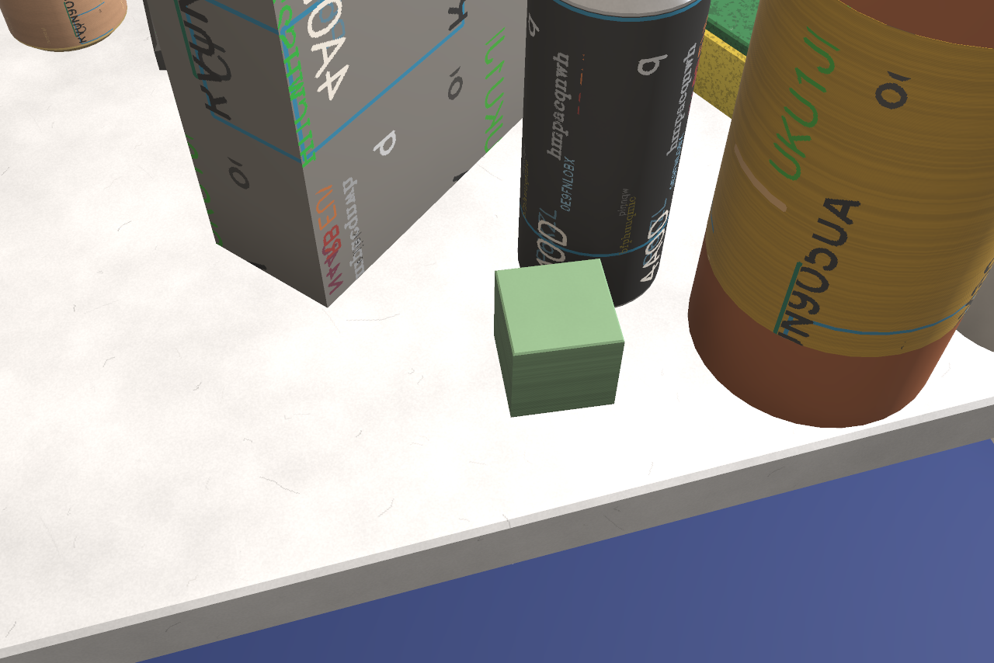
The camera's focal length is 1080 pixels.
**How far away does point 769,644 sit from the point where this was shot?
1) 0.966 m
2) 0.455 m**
1)

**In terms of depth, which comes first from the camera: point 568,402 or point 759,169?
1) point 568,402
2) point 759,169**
2)

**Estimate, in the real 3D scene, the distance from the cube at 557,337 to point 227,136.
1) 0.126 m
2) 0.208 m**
1)

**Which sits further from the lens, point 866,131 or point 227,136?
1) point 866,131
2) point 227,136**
2)

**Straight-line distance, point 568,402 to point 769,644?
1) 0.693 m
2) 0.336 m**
1)

